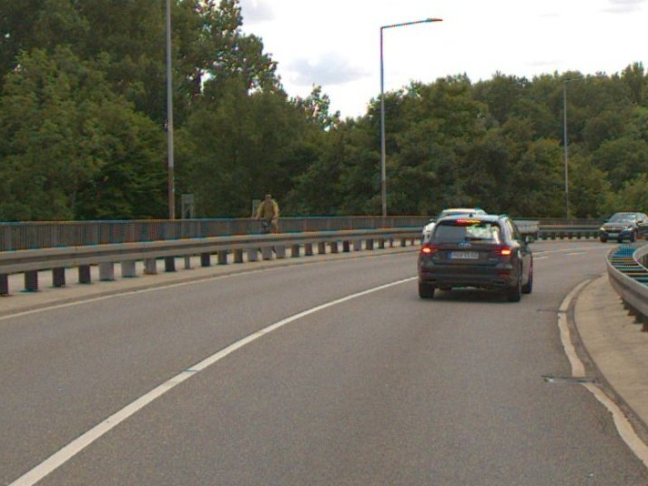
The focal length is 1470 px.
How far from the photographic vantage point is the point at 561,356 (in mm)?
15691

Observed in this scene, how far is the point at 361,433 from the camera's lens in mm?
10172

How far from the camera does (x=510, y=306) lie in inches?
957

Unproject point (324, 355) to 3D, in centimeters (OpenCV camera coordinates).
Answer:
(0, 112, 1533)

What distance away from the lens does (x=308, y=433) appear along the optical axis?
10133 mm

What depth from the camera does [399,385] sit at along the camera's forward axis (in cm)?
1293

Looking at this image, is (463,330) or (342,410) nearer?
(342,410)

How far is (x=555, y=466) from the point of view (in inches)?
357

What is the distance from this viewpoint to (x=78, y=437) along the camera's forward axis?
9694 millimetres

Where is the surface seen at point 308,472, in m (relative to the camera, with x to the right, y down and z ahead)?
(-0.09, 1.28, 8.65)

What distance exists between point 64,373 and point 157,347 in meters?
2.56

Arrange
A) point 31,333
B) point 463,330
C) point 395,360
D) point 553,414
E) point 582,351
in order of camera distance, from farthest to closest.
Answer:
point 463,330 → point 31,333 → point 582,351 → point 395,360 → point 553,414

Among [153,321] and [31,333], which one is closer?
[31,333]

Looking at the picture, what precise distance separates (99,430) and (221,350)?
18.1ft

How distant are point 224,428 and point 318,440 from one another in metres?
0.72

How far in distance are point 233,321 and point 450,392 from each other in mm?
7359

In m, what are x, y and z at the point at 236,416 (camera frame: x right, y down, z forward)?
(-0.64, 1.21, 10.81)

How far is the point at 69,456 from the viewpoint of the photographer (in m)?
9.02

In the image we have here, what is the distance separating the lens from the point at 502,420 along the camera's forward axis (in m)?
11.0

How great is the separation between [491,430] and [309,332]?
7.88m

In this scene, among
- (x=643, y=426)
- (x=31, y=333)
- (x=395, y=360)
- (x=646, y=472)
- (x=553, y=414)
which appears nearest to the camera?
(x=646, y=472)

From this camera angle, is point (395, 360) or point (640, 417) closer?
point (640, 417)

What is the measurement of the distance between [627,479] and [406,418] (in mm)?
2641
